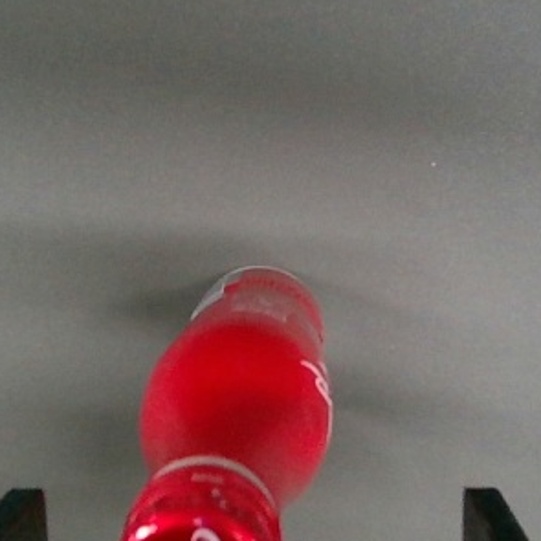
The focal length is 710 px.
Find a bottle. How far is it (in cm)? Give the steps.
Location: (235, 415)
Edges: (140, 431), (307, 487)
Apparent size = √((307 - 140)² + (487 - 431)²) = 176 px
Real size ≈ 4.2 cm
Distance from the camera = focal length × real size / apparent size = 710 × 4.2 / 176 = 16.9 cm
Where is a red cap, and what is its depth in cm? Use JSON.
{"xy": [202, 532], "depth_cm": 11.0}
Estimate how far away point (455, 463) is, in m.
0.301
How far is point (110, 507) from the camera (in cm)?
30.4
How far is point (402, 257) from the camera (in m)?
0.290
